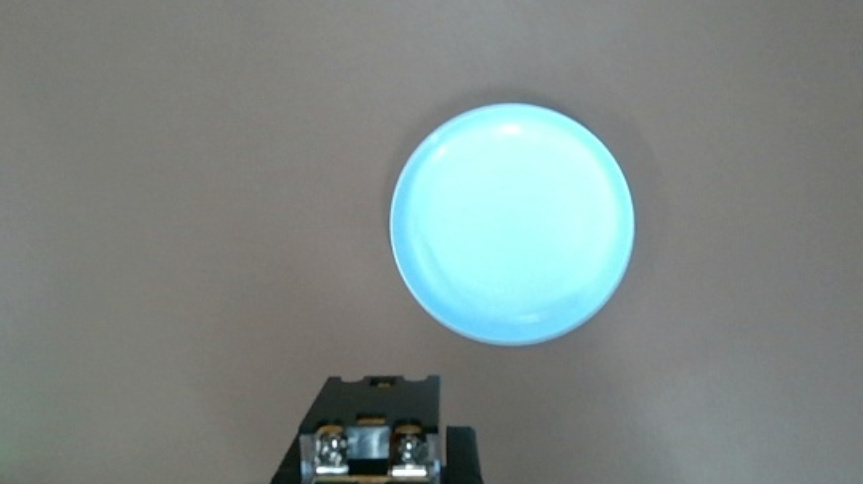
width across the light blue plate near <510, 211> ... 7.3 inches
